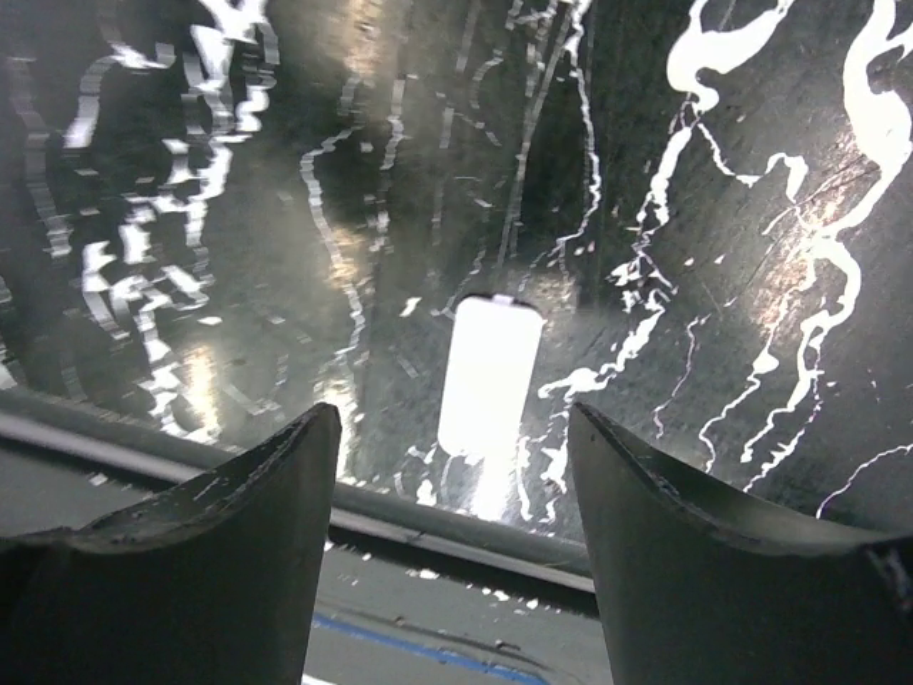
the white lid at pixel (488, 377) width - 0.029 m.
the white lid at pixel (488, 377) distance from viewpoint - 0.196 m.
